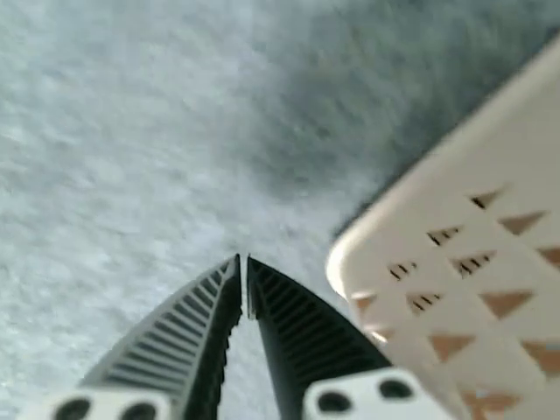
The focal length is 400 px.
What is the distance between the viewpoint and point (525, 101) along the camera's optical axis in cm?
12.3

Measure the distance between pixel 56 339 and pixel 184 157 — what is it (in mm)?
108

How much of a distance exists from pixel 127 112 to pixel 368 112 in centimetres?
8.2

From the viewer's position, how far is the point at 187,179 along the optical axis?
146 mm

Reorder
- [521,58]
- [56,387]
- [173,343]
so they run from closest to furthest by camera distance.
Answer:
[173,343], [521,58], [56,387]

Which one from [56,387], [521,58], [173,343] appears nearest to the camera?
[173,343]

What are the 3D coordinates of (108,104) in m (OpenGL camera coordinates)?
(-0.056, 0.035, -0.138)

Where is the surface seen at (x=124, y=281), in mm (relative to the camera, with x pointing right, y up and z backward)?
(-60, -31, -165)

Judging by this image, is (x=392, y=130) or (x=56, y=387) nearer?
(x=392, y=130)

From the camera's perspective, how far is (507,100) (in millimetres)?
126

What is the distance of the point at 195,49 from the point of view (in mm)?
129

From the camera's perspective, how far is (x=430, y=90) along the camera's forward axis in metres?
0.130

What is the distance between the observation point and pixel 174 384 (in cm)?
7.9

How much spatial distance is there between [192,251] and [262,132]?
0.180ft

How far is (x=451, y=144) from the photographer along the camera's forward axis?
13.4cm

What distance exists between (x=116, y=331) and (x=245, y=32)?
0.135 m

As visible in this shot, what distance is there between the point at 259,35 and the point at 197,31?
0.78 inches

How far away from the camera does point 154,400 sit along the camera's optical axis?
0.071 metres

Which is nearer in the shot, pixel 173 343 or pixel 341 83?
pixel 173 343

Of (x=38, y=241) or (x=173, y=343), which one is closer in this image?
(x=173, y=343)

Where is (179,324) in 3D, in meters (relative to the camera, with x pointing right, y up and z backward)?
(-0.022, -0.029, -0.097)

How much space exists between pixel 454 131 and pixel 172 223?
4.17 inches

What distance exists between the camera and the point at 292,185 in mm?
144
